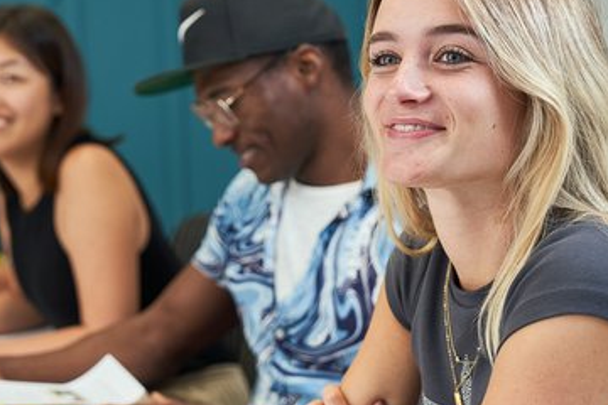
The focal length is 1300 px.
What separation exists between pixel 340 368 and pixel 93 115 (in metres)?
2.10

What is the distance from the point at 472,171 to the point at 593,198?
117mm

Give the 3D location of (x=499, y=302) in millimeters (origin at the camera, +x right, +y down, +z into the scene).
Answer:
(180, 93, 1203)

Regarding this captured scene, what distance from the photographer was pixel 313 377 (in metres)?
1.91

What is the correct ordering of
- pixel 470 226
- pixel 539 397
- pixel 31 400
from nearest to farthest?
pixel 539 397 → pixel 470 226 → pixel 31 400

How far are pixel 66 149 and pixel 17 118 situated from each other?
0.36ft

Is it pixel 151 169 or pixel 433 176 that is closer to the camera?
pixel 433 176

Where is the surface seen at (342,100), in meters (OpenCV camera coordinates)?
(0.06, -0.16, 2.00)

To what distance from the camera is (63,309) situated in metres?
2.55

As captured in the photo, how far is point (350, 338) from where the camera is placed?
185cm

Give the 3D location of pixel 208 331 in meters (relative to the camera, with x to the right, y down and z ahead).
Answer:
(-0.16, 0.22, 2.21)

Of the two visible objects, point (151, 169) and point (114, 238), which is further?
point (151, 169)

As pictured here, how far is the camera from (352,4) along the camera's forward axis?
4.12 meters

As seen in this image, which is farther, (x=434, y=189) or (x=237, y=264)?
(x=237, y=264)

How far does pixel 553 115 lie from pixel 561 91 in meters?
0.02

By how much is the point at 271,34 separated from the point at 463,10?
2.50 ft

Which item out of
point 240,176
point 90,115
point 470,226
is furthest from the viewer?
point 90,115

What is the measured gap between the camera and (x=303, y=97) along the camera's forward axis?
197 cm

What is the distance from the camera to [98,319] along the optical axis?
233cm

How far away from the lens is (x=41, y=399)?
178 cm

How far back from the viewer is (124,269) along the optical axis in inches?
93.9

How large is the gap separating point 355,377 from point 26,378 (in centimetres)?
74

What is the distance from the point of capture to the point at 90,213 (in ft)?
7.94
